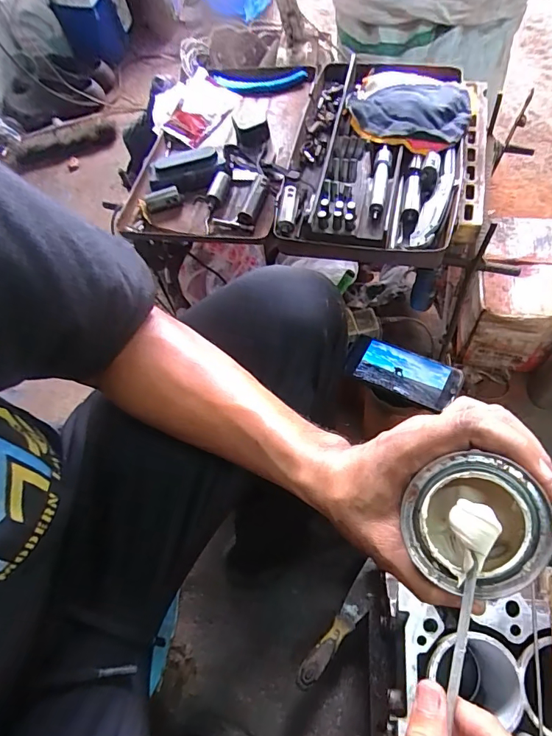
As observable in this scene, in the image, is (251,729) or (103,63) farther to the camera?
(103,63)

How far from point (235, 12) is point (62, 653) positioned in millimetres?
2016

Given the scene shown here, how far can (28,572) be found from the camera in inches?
12.12

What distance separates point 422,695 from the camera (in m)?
0.19

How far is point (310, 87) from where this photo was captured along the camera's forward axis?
706mm

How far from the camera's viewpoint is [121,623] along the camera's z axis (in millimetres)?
356

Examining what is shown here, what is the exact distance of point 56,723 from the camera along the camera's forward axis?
0.32 m

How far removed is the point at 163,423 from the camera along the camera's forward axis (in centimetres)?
35.4

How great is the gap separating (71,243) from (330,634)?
0.56 meters

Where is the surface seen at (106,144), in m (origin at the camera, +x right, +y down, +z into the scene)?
(-0.448, -0.590, 1.347)

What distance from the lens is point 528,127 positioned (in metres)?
1.18

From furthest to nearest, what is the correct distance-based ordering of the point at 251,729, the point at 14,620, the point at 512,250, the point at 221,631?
1. the point at 512,250
2. the point at 221,631
3. the point at 251,729
4. the point at 14,620

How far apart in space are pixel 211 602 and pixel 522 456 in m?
0.62

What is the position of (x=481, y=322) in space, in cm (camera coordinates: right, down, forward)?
(35.8, -7.3, 73.0)

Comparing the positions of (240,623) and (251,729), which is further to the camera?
(240,623)

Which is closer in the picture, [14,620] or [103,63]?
[14,620]

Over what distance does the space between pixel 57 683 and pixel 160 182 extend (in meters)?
0.57

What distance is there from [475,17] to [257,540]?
3.113ft

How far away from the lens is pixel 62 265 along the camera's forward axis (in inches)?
10.55

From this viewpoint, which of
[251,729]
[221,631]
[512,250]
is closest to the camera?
[251,729]

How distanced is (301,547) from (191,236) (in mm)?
467

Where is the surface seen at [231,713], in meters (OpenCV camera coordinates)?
(-0.064, 0.502, 0.575)

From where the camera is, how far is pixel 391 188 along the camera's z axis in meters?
0.55
